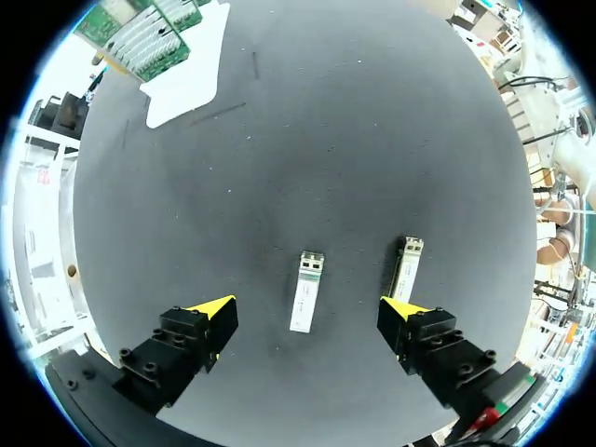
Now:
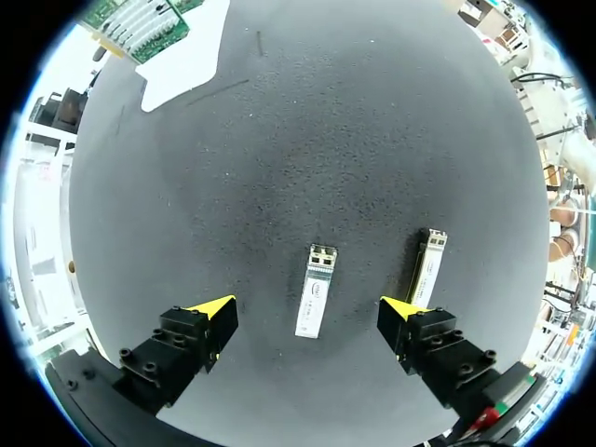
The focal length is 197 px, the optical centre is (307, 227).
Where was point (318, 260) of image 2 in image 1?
[308, 264]
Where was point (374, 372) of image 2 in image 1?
[364, 367]
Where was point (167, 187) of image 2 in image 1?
[173, 200]
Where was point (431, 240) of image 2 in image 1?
[408, 247]
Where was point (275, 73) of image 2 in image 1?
[270, 96]
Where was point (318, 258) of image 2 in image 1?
[308, 263]
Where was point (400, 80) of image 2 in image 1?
[384, 99]
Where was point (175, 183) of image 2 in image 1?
[181, 197]
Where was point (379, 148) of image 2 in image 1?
[362, 165]
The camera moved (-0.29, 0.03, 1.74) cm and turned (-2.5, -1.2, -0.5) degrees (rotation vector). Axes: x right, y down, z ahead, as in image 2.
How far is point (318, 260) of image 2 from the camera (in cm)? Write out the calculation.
In image 1: (308, 264)
Lens distortion: small
Corrected for the turn = (308, 264) rotated by (2.5, 1.2, 0.5) degrees = (312, 255)
Parallax in x = 312 - 318 = -6 px, too small to triangulate
Depth by eye: about 10.3 cm
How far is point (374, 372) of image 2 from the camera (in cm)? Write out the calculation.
In image 1: (364, 367)
Lens distortion: too large to triangulate
Depth by eye: about 11.2 cm
